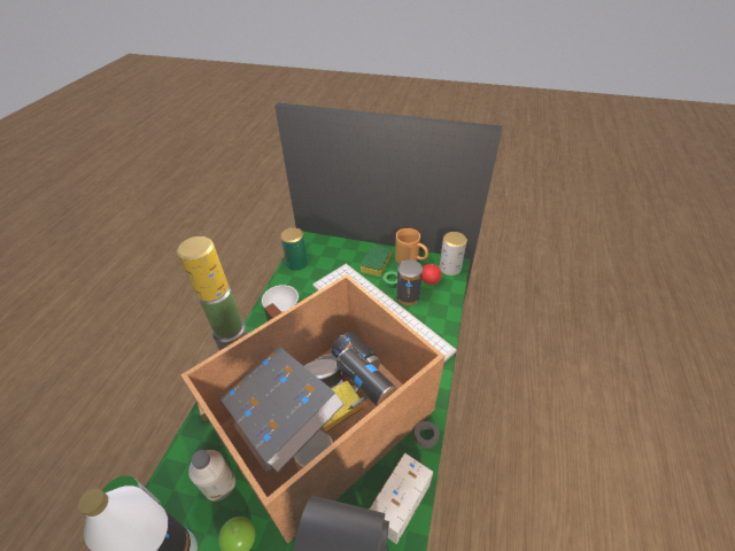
### Give the depth of the can at (202, 268) relative to the camera. Roughly is fine.
789 mm from the camera.

### Work out how far the bottle at (211, 474) is from the camera's viewpoint. Roughly is fine.
I'd estimate 776 mm.

### Does the gap between the lens and the spot at pixel (159, 550) exceed 300 mm? Answer yes or no.
Yes.

### how much deeper in the frame is the spot at pixel (182, 397) than the spot at pixel (218, 405)
Roughly is fine.
Looks like 1132 mm.

### What's the 3D distance the can at (202, 268) to the bottle at (211, 474)? Roughly is fine.
Estimated: 381 mm.

### which of the spot at pixel (44, 365) and the spot at pixel (48, 502) does the camera see from farther away
The farther one is the spot at pixel (44, 365).

